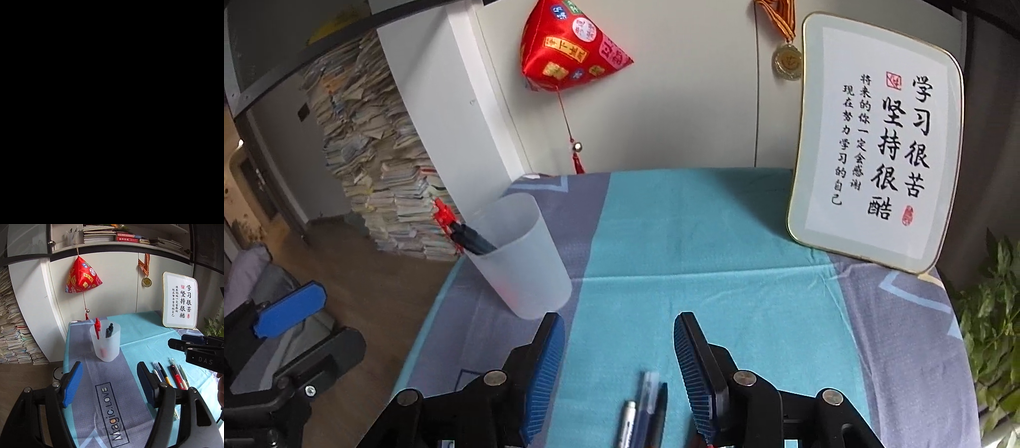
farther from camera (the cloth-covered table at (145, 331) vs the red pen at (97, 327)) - the cloth-covered table
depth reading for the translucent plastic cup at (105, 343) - 24.8 cm
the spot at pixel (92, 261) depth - 46.7 cm
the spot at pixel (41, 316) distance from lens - 53.9 cm
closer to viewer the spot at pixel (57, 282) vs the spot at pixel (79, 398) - the spot at pixel (79, 398)
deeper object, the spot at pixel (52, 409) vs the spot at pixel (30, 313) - the spot at pixel (30, 313)
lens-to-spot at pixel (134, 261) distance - 50.5 cm
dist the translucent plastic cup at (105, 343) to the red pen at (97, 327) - 5.1 cm
